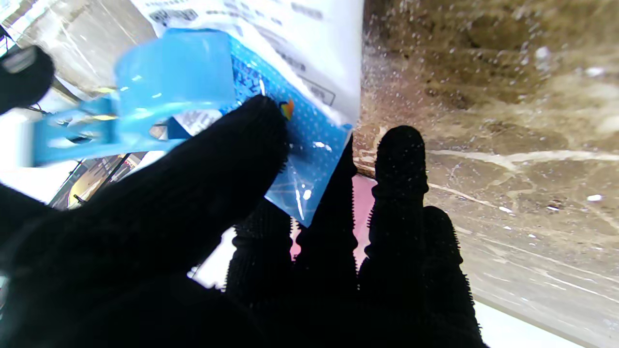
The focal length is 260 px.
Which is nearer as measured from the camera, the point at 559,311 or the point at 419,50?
the point at 419,50

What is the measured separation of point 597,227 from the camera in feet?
0.410

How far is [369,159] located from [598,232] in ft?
0.402

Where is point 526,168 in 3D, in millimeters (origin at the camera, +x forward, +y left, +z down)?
(113, -92, -4)

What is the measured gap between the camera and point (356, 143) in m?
0.169

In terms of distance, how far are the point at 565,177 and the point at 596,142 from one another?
2.6 centimetres

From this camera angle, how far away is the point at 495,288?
0.347 metres

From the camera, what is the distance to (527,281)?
254mm

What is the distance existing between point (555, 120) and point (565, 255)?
13.4 cm

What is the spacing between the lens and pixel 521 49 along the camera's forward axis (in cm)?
7.1

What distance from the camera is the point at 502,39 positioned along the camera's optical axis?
7.1 centimetres

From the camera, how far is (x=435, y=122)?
115 millimetres

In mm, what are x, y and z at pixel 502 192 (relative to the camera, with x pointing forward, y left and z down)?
(138, -99, 8)

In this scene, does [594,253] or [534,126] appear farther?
[594,253]

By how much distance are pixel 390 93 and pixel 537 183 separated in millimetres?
78

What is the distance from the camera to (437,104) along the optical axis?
105 millimetres

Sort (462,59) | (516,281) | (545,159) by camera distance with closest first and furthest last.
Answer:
1. (462,59)
2. (545,159)
3. (516,281)

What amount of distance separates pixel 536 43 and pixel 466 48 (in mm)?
17

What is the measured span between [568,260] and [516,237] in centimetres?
3.5

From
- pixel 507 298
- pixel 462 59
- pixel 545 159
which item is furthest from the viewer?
pixel 507 298

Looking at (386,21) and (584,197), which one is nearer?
(386,21)

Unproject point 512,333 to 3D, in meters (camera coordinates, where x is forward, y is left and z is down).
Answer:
(0.462, -0.353, 0.276)

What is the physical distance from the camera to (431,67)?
0.299 ft
